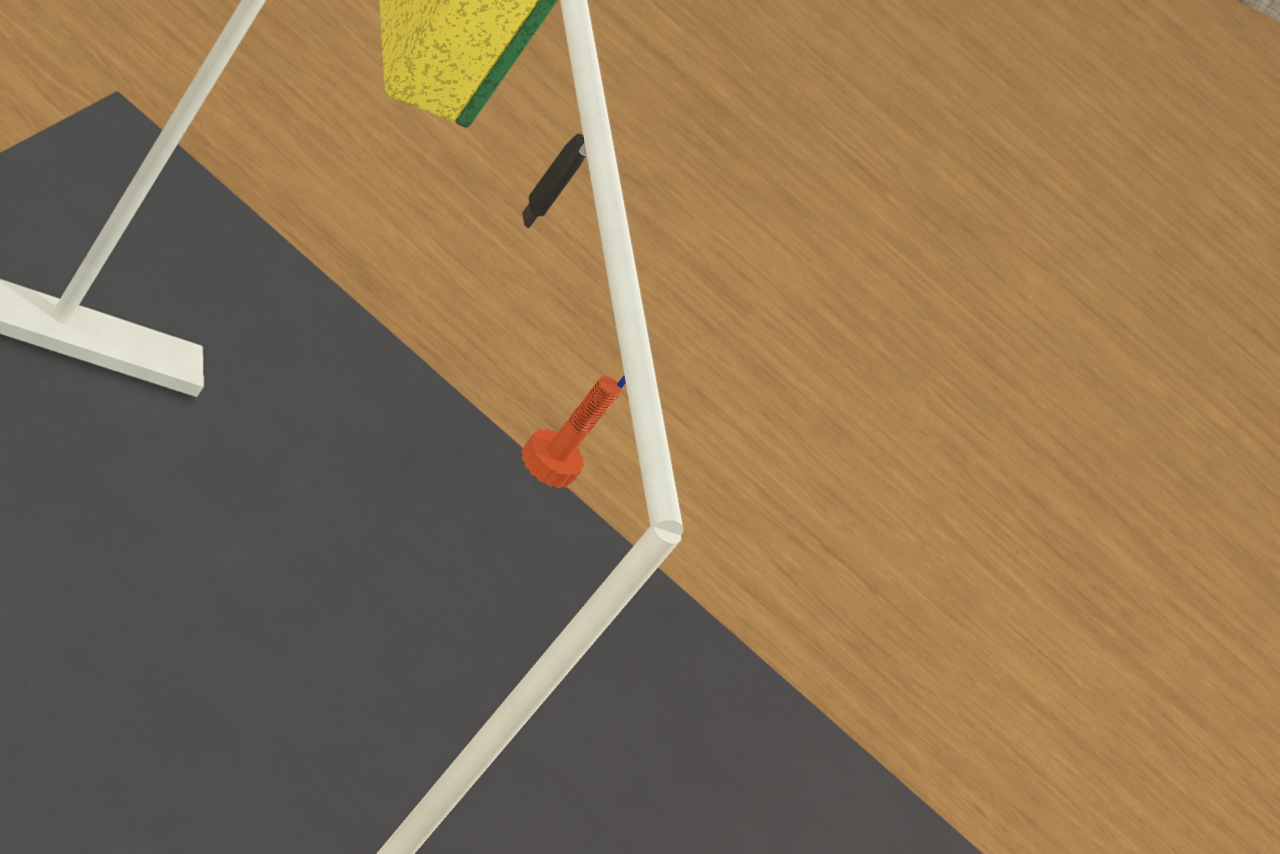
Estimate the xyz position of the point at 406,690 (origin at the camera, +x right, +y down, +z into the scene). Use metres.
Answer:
(-0.116, 0.131, 1.429)

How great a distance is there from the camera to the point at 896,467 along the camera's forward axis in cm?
303.3

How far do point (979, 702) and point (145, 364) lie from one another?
1514 mm

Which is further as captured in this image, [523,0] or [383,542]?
[383,542]

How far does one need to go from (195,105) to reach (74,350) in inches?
6.40

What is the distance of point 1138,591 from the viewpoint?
3.127 m

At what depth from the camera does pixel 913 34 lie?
12.272ft

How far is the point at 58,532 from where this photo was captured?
4.503 feet

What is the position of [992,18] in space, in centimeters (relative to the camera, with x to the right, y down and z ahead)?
(47.8, -55.4, 390.3)

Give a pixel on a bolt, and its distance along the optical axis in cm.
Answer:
(560, 447), 89.5 cm

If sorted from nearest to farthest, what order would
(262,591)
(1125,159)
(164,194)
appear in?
(262,591) → (164,194) → (1125,159)

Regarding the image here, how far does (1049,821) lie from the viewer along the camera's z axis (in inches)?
108.78

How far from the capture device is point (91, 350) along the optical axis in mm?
1456

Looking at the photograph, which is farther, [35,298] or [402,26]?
[35,298]

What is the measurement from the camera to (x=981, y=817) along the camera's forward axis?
271.0cm

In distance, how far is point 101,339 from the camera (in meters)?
1.463

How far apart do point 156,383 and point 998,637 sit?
1588 mm

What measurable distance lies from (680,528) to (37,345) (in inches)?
27.47
